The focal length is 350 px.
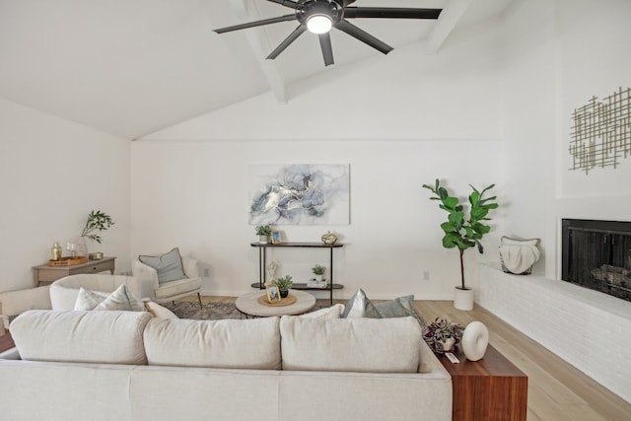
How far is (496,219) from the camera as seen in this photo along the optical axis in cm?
499

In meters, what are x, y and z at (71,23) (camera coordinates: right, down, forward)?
(-1.83, -1.41, 2.63)

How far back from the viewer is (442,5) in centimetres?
408

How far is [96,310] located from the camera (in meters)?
1.85

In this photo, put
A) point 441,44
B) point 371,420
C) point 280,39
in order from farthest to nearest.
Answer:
point 441,44 → point 280,39 → point 371,420

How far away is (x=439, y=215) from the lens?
16.5ft

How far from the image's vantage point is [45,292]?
11.7 feet

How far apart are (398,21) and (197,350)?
430 centimetres

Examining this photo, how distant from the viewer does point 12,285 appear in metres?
3.41

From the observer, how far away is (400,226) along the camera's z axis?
508 cm

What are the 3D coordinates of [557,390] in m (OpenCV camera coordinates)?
(1.79, 1.33, 2.59)

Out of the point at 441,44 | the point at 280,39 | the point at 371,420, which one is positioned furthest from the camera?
the point at 441,44

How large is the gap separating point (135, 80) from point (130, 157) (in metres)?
1.90

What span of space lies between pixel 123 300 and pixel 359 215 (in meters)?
3.59

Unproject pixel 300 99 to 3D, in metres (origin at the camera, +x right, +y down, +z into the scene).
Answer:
(-0.22, -1.63, 5.13)

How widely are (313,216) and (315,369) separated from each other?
11.9 ft

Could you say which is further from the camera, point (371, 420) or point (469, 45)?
point (469, 45)

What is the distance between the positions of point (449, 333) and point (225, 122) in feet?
14.4

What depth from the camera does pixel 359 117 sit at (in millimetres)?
5102

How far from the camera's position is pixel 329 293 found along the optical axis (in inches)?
203

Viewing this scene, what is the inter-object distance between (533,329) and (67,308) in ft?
13.7

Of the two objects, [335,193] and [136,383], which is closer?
[136,383]

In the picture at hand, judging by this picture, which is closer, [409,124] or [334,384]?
[334,384]
